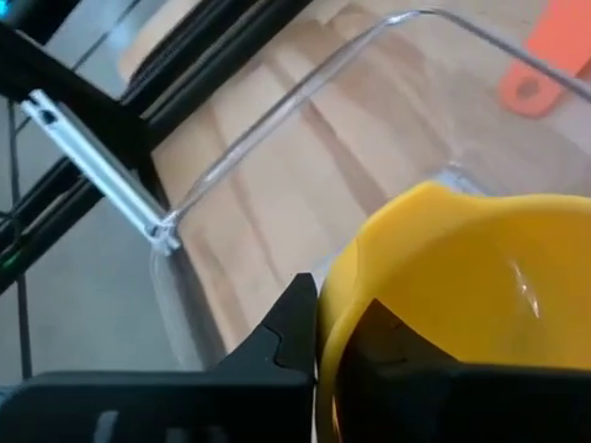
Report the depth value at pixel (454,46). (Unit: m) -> 0.255 m
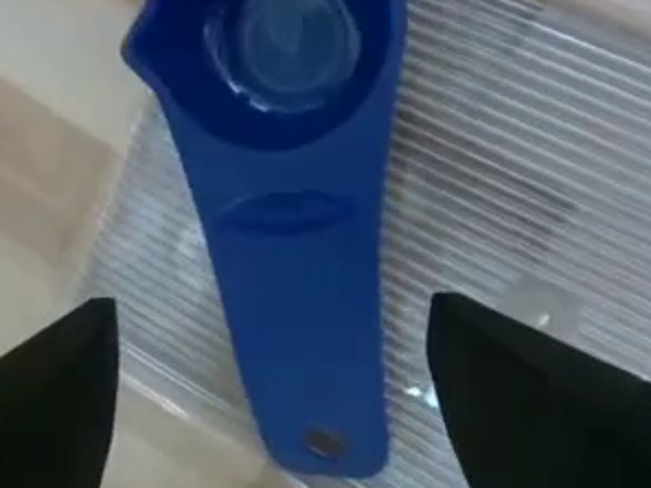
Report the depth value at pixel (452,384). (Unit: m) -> 0.101 m
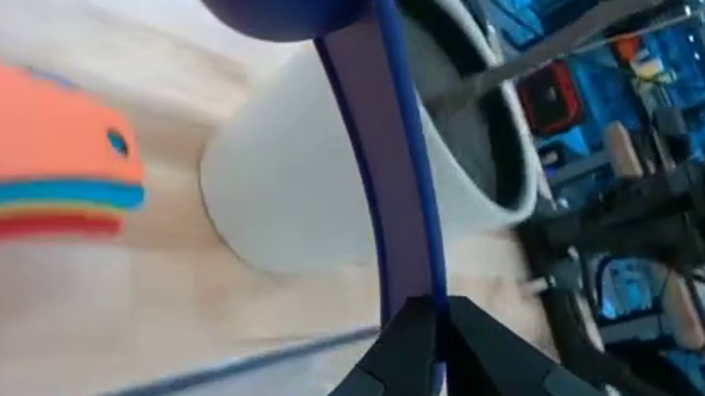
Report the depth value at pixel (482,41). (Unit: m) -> 0.307 m
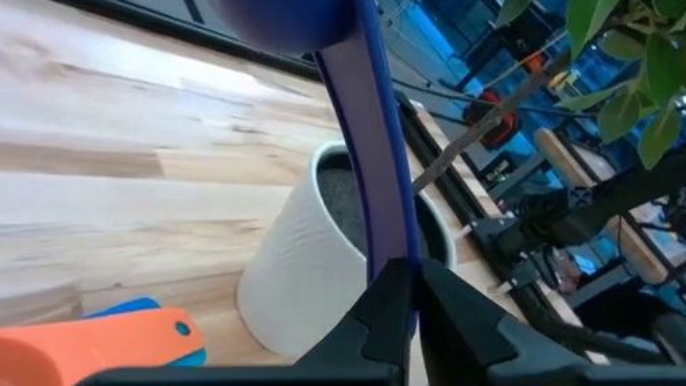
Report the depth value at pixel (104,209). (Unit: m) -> 0.340 m
